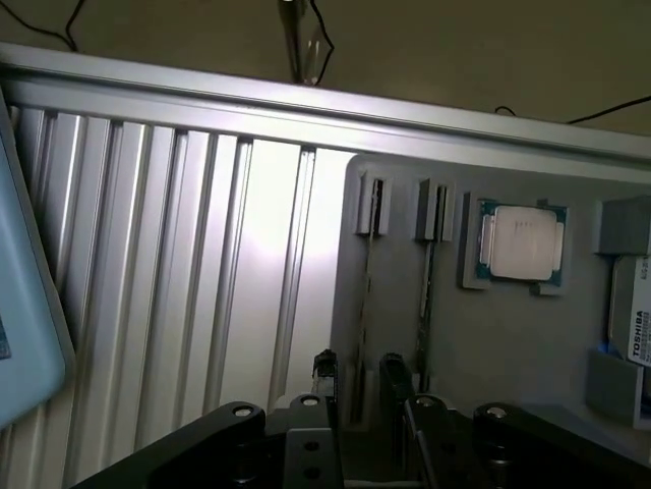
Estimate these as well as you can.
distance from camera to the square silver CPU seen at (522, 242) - 9.1 in
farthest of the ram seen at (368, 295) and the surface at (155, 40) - the surface at (155, 40)
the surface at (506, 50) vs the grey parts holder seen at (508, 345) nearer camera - the grey parts holder seen at (508, 345)
